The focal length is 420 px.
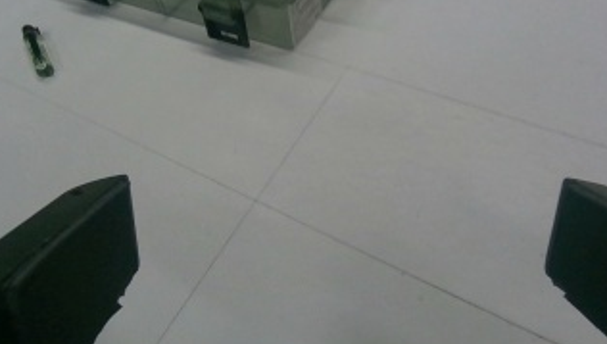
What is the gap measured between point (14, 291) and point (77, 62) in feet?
0.803

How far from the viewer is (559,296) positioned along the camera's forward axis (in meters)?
0.155

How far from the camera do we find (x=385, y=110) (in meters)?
0.212

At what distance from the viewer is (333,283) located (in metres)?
0.168

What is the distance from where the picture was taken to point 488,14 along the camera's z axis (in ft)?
0.790

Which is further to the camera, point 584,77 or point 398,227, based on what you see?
point 584,77

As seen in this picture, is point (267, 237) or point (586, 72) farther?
point (586, 72)

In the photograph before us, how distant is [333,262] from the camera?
0.172 meters

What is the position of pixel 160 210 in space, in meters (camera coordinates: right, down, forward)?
(-0.067, 0.018, 0.196)

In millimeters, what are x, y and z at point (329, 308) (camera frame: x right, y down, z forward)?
(10, 53, 163)

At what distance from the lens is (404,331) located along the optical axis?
6.12 inches

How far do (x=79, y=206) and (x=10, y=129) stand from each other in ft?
0.682

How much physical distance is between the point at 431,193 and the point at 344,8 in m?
0.136

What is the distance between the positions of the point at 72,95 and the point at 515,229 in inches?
9.68

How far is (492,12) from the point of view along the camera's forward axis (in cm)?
24.1

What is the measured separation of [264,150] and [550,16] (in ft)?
0.586

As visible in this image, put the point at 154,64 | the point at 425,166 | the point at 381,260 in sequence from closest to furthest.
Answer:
the point at 381,260 → the point at 425,166 → the point at 154,64

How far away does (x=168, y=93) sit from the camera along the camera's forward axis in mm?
236

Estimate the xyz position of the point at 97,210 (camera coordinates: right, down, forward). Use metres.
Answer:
(-0.037, 0.007, 0.075)

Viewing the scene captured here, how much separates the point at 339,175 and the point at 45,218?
0.454ft

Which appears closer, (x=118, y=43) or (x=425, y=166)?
(x=425, y=166)

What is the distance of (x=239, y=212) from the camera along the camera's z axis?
19.1cm

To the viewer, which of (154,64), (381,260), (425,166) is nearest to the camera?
(381,260)
